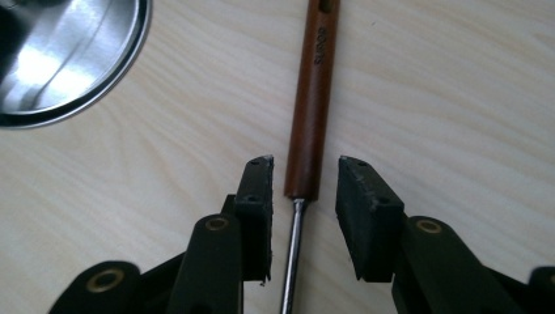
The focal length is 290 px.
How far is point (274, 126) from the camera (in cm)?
15.6
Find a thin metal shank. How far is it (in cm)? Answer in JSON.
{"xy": [299, 203], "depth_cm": 14.1}
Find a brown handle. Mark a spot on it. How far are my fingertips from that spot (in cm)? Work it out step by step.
Where the fingertips would meet: at (299, 173), depth ≈ 11.2 cm
Brown handle: at (321, 30), depth ≈ 15.3 cm
Forward = object depth − fingertip depth = 15.3 − 11.2 = 4.1 cm
Right of the fingertips ≈ 1.5 cm
Down from the fingertips ≈ -7.4 cm
Distance = √(forward² + right² + down²) = √(4.1² + 1.5² + (-7.4)²) = 8.6 cm
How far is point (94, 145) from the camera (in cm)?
16.4
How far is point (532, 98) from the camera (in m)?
0.145
